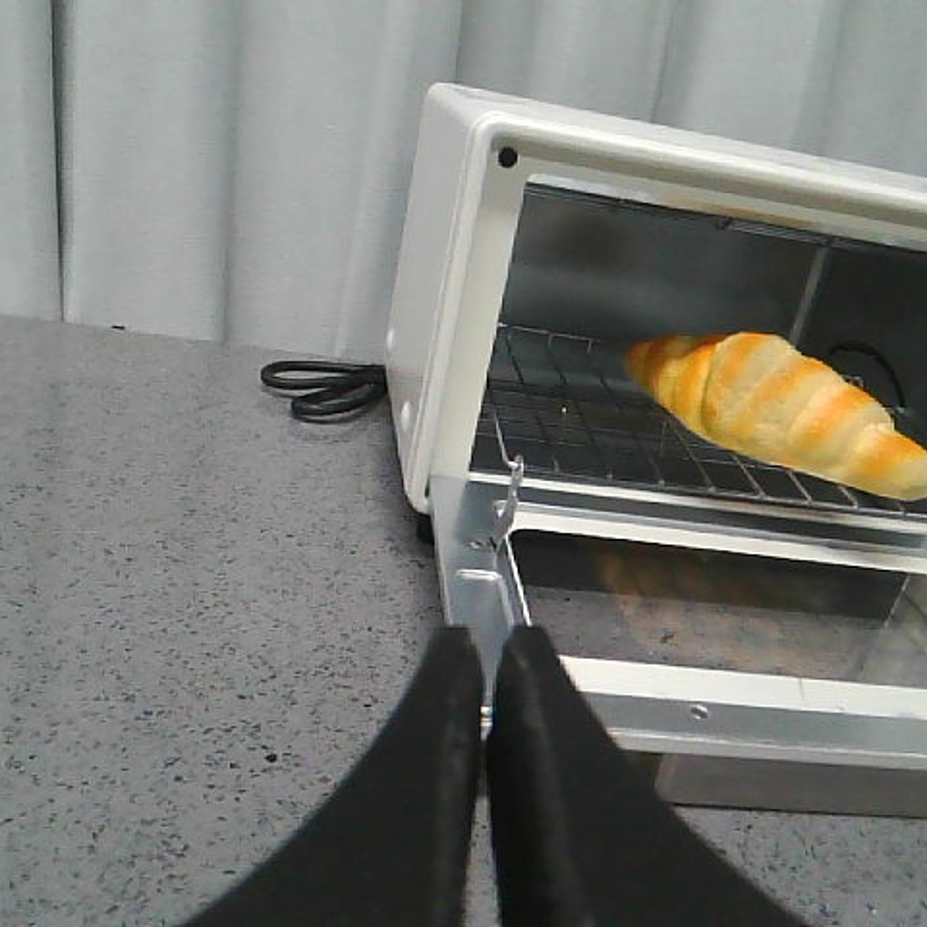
The axial distance from the jaws to the oven is 0.282m.
Centering the tool tip on the bread calls for a sideways translation of 0.119m to the right.
The forward offset of the bread from the gripper's fingertips along the tool axis is 0.313m.
